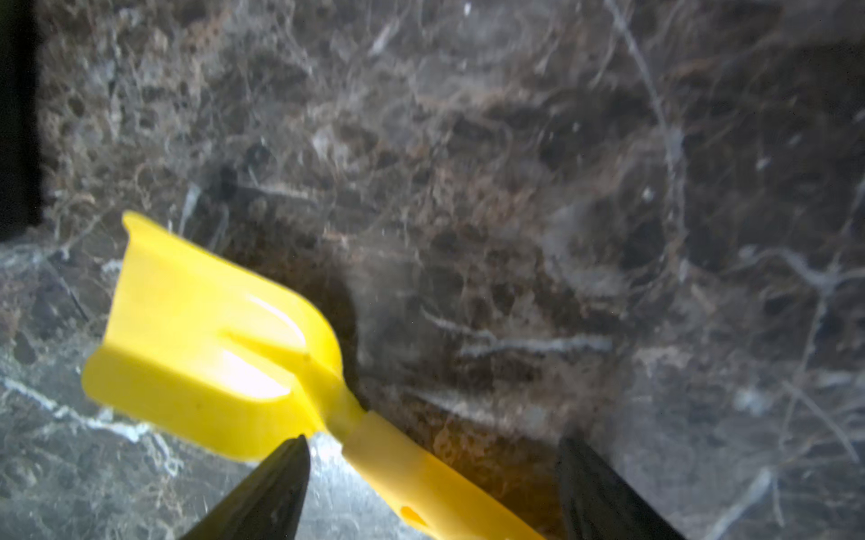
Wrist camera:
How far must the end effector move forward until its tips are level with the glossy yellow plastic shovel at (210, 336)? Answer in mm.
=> 30
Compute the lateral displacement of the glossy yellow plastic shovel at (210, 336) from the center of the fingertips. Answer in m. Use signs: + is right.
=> -0.083
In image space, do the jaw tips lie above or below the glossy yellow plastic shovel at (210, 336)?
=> below
